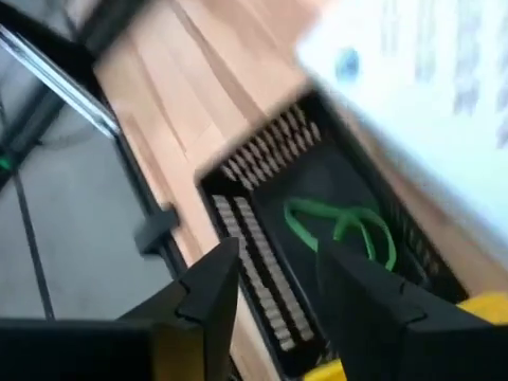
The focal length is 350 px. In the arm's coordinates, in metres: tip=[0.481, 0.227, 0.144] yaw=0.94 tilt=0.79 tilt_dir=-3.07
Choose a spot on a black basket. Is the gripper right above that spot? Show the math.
Black basket: pixel (301, 159)
Spot straight below the gripper: (384, 260)
Offset right in the image ≈ -0.056 m
Offset up in the image ≈ 0.079 m
Image right, in the arm's axes = (cos(yaw), sin(yaw)) = (cos(0.94), sin(0.94)) = (0.590, 0.808)
Image up, in the arm's axes = (-sin(yaw), cos(yaw)) = (-0.808, 0.590)
Move = offset right × image right + offset up × image up = -0.056 × (0.590, 0.808) + 0.079 × (-0.808, 0.590) = (-0.097, 0.001) m
Target = tip + move = (0.481, 0.227) + (-0.097, 0.001) = (0.384, 0.228) m
Length of the move = √((-0.097)² + 0.001²) = 0.097 m
Lined up (within 0.02 m)? 0.097 ≥ 0.02, so no
